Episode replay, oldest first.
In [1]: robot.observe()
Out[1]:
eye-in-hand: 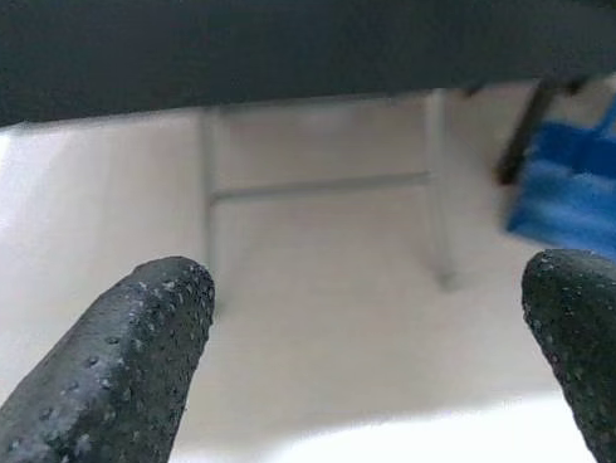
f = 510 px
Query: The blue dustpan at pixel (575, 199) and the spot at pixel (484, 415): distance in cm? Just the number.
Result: 43.6
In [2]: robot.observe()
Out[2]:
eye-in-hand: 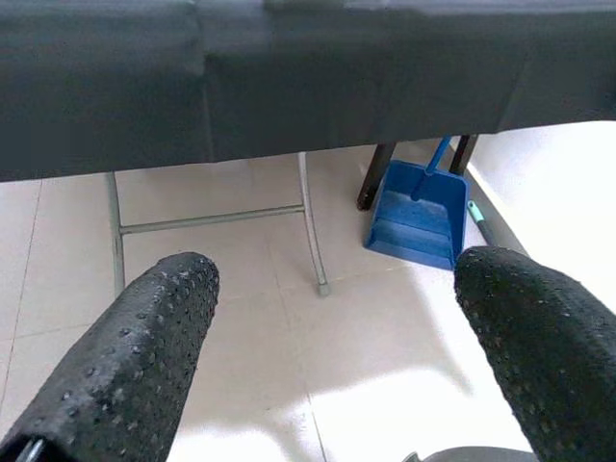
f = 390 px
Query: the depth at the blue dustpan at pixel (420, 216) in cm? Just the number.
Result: 100.7
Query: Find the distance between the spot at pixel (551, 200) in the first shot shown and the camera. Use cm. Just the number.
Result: 94.5
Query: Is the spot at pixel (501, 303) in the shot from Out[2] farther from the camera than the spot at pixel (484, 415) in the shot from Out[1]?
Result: no
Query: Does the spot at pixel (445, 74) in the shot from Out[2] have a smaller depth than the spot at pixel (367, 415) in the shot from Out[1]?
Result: yes
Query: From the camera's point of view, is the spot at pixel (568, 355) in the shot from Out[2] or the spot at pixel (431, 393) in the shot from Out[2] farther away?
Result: spot at pixel (431, 393) in the shot from Out[2]
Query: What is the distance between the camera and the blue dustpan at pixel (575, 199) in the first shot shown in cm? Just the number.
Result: 94.8
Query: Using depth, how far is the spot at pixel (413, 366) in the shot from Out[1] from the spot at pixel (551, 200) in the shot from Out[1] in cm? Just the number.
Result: 40.5
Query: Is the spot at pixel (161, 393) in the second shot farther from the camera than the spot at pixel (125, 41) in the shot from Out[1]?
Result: no
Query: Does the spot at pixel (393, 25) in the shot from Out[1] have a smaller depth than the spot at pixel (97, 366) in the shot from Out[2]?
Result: no
